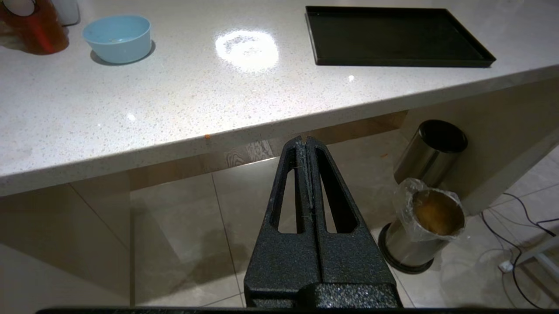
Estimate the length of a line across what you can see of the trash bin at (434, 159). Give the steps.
Physical size ≈ 20.5 cm
Opposite edges: (409, 144), (450, 168)
Apparent size = √((450 − 409)² + (168 − 144)²) = 48 px
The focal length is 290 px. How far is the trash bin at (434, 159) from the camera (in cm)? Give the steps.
Depth = focal length × physical size ÷ apparent size = 290 × 20.5 ÷ 48 = 123.9 cm
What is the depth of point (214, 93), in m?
0.484
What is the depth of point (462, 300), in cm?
110.5
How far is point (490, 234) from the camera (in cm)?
129.0
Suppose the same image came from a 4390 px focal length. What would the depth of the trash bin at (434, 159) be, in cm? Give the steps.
Depth = focal length × physical size ÷ apparent size = 4390 × 20.5 ÷ 48 = 1874.9 cm
